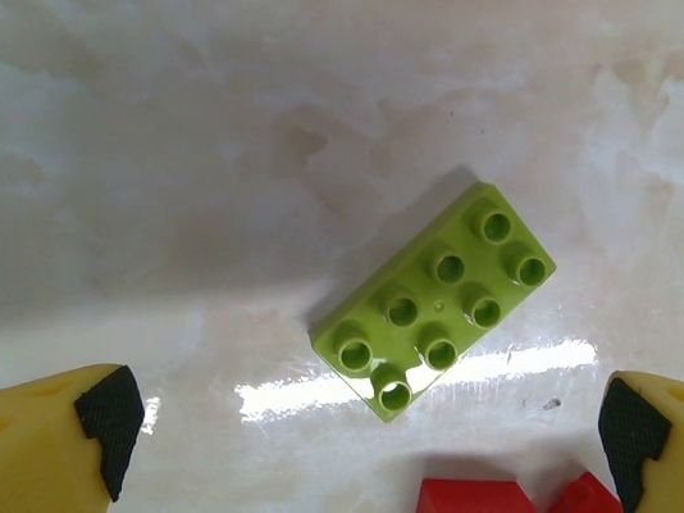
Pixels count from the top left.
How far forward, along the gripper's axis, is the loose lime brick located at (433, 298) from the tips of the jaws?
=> approx. 0.039 meters
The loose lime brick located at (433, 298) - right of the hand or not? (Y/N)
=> Y
